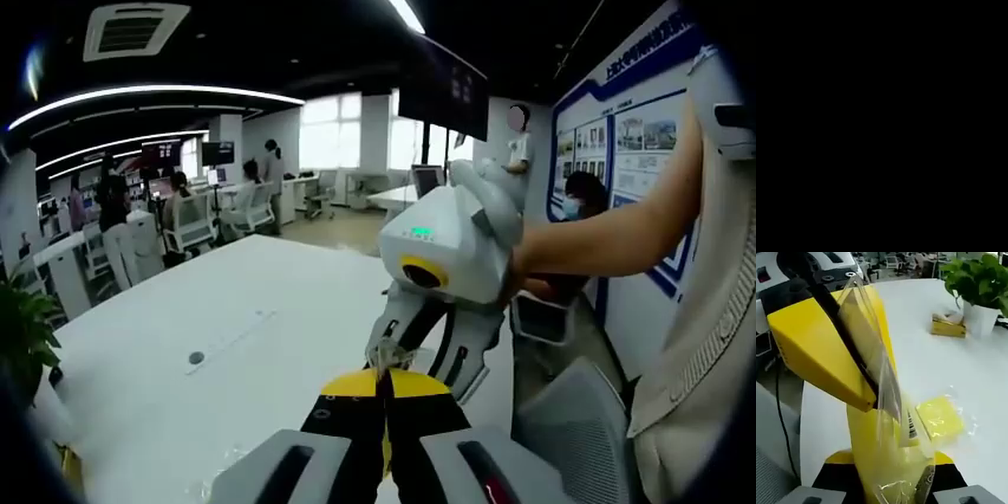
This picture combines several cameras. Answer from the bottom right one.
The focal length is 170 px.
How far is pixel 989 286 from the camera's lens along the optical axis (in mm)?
413

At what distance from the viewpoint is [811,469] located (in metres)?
0.278

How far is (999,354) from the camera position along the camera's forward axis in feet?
1.612

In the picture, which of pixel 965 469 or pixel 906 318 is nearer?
pixel 965 469

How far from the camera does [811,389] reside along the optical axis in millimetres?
449

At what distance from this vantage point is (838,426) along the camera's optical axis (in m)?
0.354

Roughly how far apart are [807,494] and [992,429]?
37.0 cm

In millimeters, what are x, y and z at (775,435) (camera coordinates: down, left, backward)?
(116, 214, -280)

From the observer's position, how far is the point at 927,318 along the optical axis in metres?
0.732

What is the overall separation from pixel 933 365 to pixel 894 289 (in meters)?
1.014

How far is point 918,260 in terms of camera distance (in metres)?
4.380

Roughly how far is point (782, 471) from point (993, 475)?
0.395m

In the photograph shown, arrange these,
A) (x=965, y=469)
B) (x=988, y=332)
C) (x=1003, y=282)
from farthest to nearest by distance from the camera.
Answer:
1. (x=988, y=332)
2. (x=1003, y=282)
3. (x=965, y=469)

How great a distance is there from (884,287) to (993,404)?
4.327ft

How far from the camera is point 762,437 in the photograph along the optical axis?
0.247m

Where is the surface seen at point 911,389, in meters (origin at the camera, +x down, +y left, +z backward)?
(0.028, -0.074, -0.417)

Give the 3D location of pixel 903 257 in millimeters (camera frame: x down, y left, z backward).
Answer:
(-3999, -674, -4570)

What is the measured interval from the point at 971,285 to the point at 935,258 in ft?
16.932

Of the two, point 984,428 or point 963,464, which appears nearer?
point 963,464

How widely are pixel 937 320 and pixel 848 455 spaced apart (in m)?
0.592

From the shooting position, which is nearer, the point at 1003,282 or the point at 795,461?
the point at 795,461

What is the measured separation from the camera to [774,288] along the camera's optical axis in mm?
63

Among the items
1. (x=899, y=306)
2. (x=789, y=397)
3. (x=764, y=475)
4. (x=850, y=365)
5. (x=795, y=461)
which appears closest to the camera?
(x=850, y=365)
